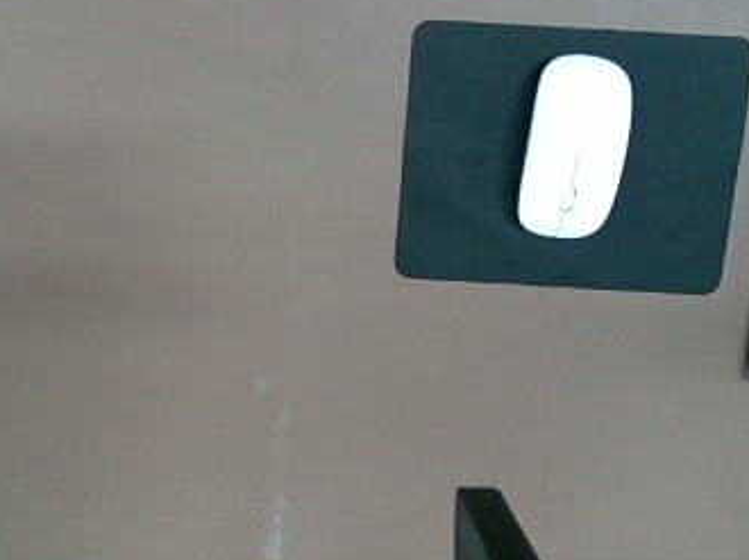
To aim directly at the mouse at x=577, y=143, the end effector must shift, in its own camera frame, up.
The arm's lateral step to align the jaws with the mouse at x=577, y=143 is 0.201m to the right.
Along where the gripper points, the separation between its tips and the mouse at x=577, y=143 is 0.362m.
